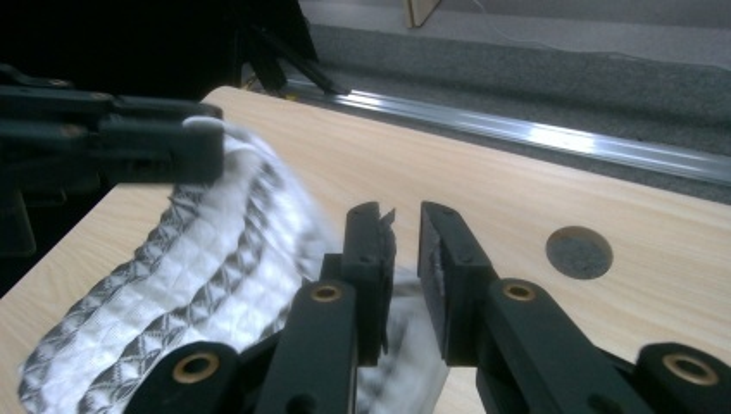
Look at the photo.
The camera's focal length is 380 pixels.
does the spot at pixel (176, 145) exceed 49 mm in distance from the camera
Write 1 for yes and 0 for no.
1
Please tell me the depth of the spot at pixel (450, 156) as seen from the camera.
roughly 397 mm
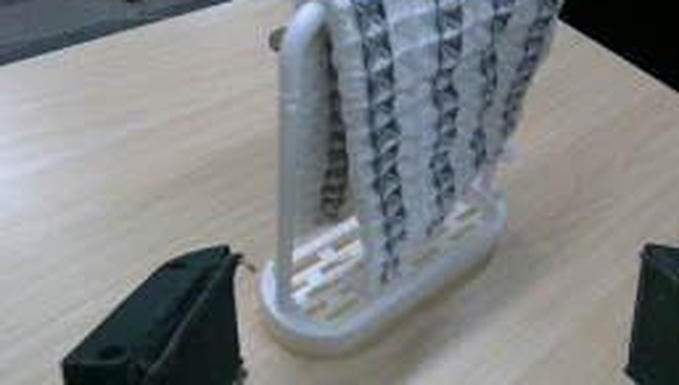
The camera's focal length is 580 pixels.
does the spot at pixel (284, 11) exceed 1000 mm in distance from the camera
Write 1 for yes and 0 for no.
0
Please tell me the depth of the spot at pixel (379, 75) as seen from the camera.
roughly 182 mm
